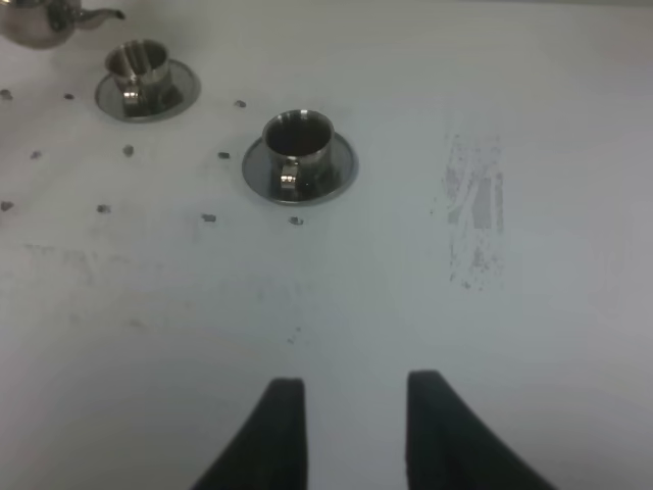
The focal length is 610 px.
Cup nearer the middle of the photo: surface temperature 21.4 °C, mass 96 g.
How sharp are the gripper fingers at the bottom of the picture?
Blurry and out of focus

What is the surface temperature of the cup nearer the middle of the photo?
The cup's surface temperature is 21.4 °C.

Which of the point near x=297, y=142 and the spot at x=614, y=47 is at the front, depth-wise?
The point near x=297, y=142

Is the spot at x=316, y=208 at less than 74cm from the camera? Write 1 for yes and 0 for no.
1

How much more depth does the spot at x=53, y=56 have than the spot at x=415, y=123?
9.2cm

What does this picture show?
It shows two metal cups on saucers and part of a metal pot on a pale surface, seen from above a gripper's dark fingers.

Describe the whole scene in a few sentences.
Two shiny metal cups sit on matching metal saucers on a pale, scuffed surface, with part of a metal pot and its spout visible at the top left. Small dark marks are scattered in rows around the cups on the left side. Two dark gripper fingers reach in from the bottom edge.

